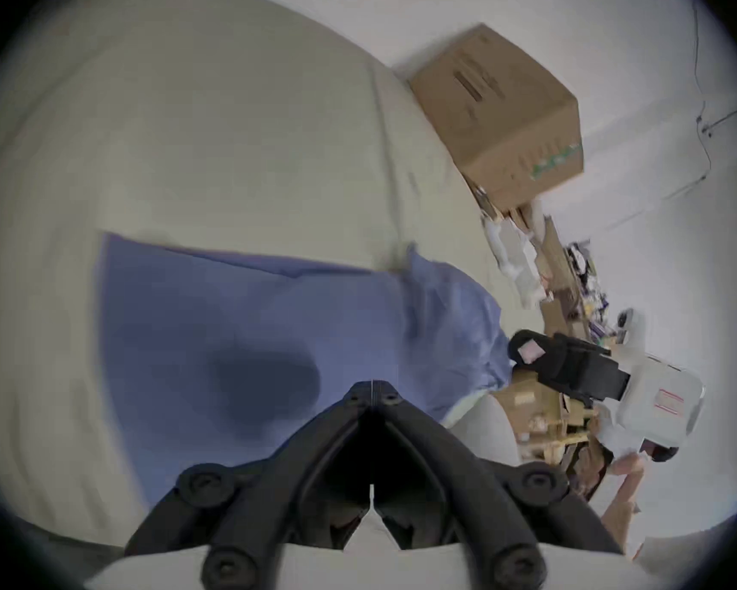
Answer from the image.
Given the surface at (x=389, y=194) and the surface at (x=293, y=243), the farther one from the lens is the surface at (x=389, y=194).
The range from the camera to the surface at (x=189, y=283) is 0.127 metres.
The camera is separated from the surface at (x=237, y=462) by 0.113 metres.
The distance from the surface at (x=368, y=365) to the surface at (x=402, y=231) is 0.189 metres.
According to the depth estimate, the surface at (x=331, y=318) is 0.190 metres from the camera.
